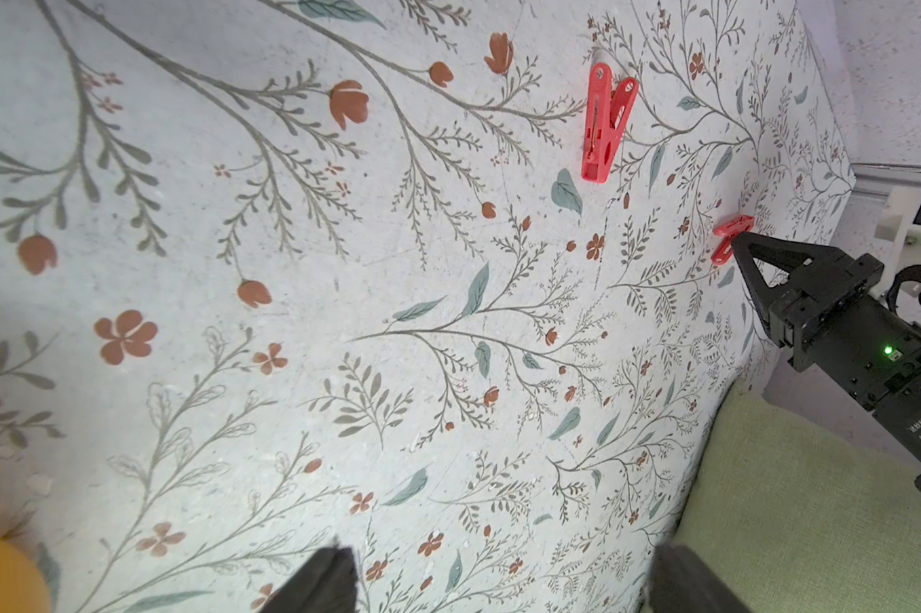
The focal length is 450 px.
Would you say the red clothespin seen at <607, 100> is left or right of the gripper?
right
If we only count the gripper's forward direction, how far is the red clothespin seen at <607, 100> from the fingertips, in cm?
20.8
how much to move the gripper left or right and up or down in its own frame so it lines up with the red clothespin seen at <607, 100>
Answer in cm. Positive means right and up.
[5.1, 7.3]
